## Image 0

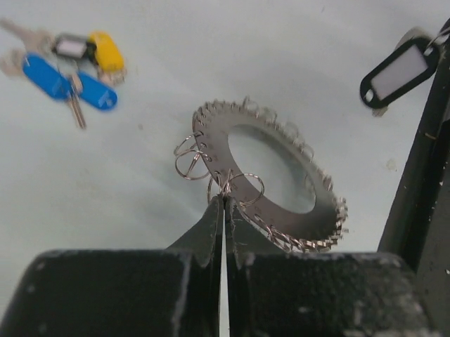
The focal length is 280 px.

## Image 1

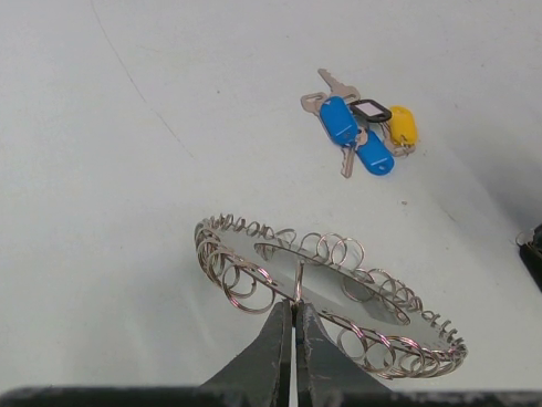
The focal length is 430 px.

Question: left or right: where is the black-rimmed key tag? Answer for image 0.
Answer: Left

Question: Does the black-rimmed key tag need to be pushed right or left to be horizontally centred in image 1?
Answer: Left

